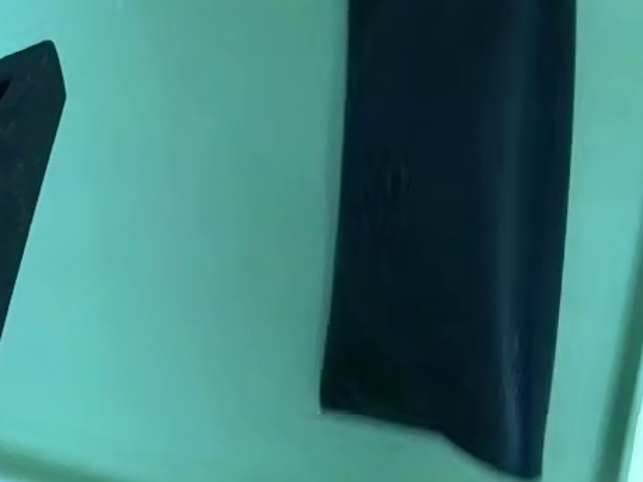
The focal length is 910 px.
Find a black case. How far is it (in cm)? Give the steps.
Position in the image: (458, 127)
Edges: (342, 171), (567, 185)
Size in pixels = √((567 − 342)² + (185 − 171)²) = 225 px
True size ≈ 6.7 cm
Depth = focal length × true size / size in pixels = 910 × 6.7 / 225 = 27.1 cm
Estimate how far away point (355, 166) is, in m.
0.278
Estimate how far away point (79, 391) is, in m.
0.321
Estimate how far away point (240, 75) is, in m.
0.316
